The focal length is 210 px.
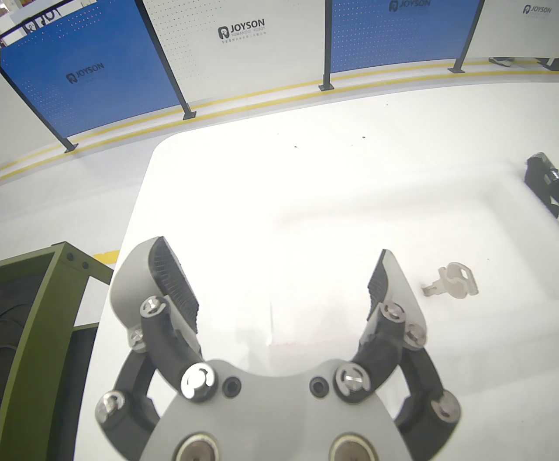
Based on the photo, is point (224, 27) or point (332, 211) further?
point (224, 27)

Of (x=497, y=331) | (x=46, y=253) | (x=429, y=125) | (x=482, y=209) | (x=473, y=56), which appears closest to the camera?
(x=497, y=331)

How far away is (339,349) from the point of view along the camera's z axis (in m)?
0.153

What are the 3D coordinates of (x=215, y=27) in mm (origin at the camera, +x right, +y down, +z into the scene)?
(-492, -1813, 1696)

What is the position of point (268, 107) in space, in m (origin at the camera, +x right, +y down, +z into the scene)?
(-0.039, -1.304, 2.072)

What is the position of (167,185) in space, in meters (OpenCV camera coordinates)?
(-0.152, -0.074, 0.299)

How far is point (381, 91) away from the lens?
6.594 feet

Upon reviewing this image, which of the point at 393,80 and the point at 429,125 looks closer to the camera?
the point at 429,125

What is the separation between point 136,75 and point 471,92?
2.588 meters

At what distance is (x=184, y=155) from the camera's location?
0.340 m

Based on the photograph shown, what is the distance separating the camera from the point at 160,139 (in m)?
2.038

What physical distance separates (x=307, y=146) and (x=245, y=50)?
2268mm

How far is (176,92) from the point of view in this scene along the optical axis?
2072mm

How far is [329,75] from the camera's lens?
2095 millimetres

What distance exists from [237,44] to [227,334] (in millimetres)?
2496

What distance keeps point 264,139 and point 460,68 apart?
10.375 feet

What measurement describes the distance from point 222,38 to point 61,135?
207.6 cm

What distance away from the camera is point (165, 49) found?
176.1cm

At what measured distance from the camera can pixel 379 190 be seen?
0.786ft

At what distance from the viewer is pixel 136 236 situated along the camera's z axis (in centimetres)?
25.1

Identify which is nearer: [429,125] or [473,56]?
[429,125]

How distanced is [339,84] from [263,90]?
0.807 m

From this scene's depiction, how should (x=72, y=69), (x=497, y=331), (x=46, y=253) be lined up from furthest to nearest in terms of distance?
(x=72, y=69), (x=46, y=253), (x=497, y=331)
